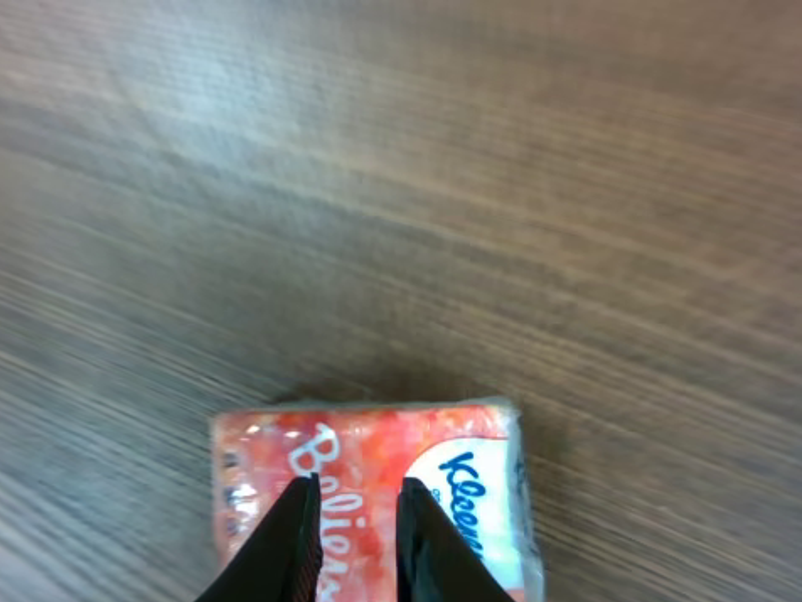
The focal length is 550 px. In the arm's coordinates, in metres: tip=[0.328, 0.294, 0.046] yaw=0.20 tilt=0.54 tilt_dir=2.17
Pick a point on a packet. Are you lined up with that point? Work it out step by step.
Packet: pixel (447, 444)
Spot straight below the gripper: (382, 469)
Offset right in the picture ≈ 0.014 m
Offset up in the picture ≈ 0.006 m
Picture right, in the arm's axes = (cos(yaw), sin(yaw)) = (cos(0.20), sin(0.20)) = (0.980, 0.199)
Picture up, in the arm's axes = (-sin(yaw), cos(yaw)) = (-0.199, 0.980)
Move = offset right * picture right + offset up * picture up = 0.014 * (0.980, 0.199) + 0.006 * (-0.199, 0.980) = (0.013, 0.009) m
Target = tip + move = (0.328, 0.294) + (0.013, 0.009) = (0.341, 0.303) m
Distance to move = sqrt(0.013^2 + 0.009^2) = 0.016 m
Lined up (within 0.02 m)? 0.016 < 0.02, so yes
